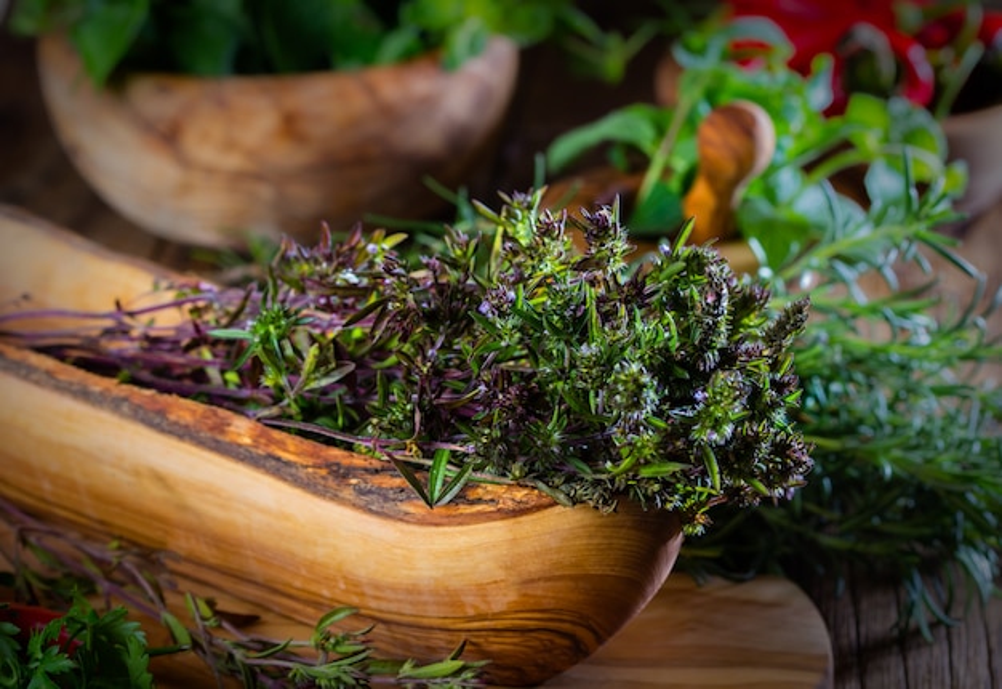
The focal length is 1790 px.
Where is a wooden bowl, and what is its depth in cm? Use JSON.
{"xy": [274, 141], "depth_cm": 57.7}
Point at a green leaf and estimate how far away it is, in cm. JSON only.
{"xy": [610, 130], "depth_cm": 57.7}
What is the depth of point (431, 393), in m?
0.418
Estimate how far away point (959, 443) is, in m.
0.502
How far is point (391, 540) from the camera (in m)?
0.426
